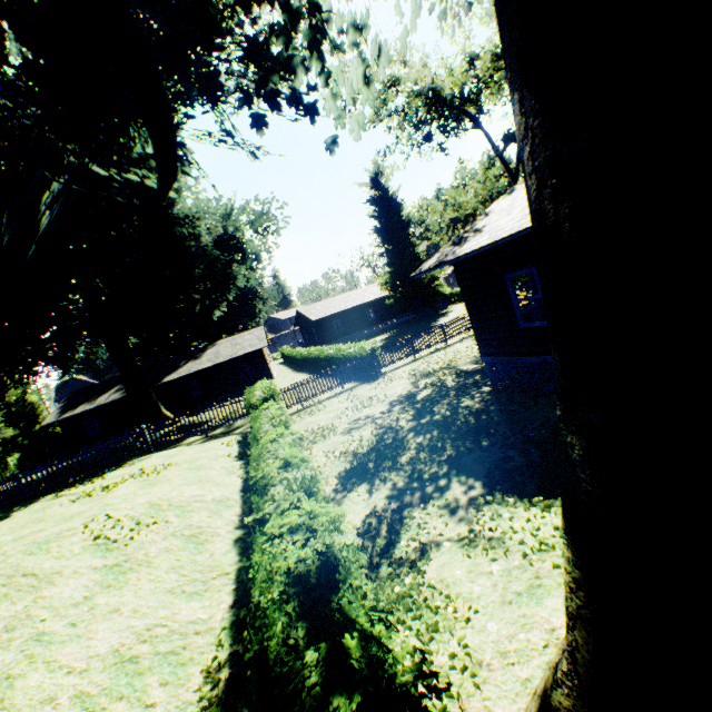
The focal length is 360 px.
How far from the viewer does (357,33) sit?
24.7ft

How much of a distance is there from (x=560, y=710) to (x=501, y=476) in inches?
214

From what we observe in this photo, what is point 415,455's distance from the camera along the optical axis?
30.1 feet

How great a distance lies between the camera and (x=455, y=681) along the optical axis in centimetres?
334

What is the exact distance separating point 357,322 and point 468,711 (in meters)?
45.4

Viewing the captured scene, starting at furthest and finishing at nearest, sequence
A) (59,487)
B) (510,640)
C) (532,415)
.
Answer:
(59,487) > (532,415) > (510,640)

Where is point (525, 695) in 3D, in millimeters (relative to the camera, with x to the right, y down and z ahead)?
(1450, 2905, 3043)

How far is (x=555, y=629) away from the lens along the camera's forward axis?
3.48 meters

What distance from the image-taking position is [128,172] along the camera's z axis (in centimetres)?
723

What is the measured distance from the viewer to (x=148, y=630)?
18.0 ft

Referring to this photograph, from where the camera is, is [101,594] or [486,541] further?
[101,594]

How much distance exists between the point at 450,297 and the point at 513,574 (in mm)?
51769

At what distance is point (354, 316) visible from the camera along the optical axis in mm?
47625

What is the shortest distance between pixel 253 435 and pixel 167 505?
255 centimetres

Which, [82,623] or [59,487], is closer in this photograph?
[82,623]

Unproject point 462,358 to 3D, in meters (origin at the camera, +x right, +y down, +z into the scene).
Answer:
(5.27, 0.14, 17.66)

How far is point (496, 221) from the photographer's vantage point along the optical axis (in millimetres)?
10031

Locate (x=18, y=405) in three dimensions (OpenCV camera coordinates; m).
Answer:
(-38.12, 5.59, 40.19)

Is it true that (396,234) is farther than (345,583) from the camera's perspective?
Yes

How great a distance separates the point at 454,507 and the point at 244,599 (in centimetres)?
400

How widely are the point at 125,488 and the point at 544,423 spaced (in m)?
11.3

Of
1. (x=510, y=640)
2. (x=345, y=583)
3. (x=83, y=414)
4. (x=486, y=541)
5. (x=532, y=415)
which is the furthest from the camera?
(x=83, y=414)

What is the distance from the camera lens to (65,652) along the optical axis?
4.98m
